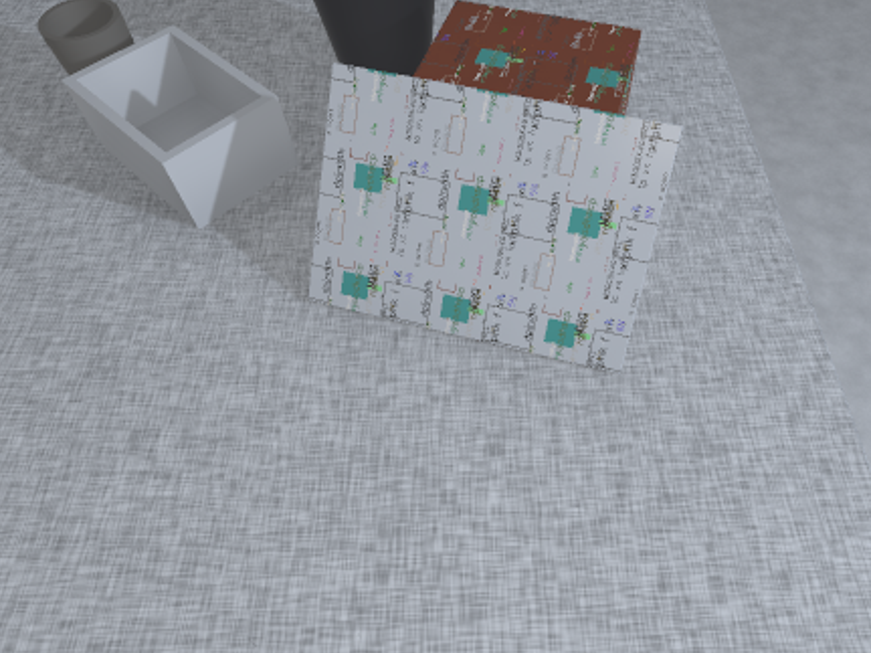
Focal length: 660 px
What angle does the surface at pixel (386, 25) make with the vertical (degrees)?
9
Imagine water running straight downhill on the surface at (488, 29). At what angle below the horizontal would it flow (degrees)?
0
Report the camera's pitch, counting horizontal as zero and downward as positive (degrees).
55
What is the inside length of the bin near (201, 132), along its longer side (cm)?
9.3
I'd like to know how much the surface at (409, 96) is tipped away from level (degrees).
48
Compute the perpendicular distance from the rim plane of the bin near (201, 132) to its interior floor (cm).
4.4
